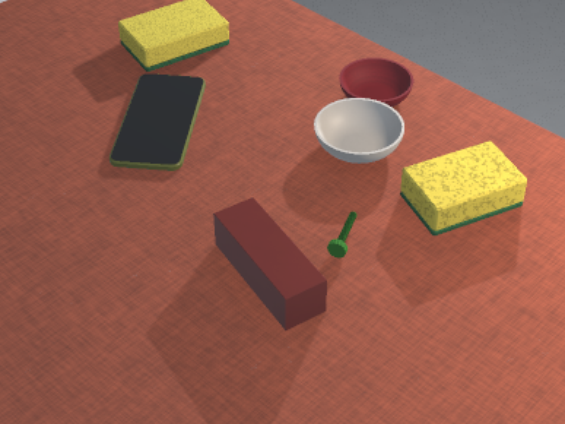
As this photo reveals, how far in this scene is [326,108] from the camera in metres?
1.133

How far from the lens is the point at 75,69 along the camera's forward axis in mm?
1240

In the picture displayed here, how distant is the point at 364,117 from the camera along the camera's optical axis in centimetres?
115.0

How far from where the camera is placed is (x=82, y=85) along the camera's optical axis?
121.7cm

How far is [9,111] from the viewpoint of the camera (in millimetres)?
1182

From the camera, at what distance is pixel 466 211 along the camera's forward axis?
1027 millimetres

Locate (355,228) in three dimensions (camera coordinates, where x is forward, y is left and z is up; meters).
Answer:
(1.040, -0.072, -0.016)

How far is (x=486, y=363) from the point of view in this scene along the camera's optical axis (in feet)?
3.006

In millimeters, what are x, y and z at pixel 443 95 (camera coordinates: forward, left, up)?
(1199, -185, 133)

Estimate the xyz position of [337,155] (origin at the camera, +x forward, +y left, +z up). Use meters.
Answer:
(1.089, -0.058, 0.058)

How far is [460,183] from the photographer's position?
1.033m

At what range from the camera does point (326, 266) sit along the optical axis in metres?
1.003
